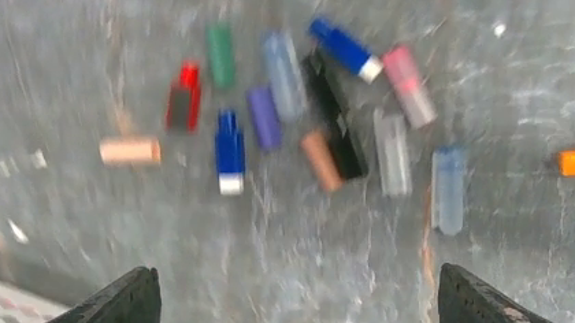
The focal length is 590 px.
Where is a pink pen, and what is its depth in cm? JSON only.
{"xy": [403, 71], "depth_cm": 28.4}
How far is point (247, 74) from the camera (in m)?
0.307
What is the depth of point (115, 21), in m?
0.313
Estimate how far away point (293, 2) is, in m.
0.296
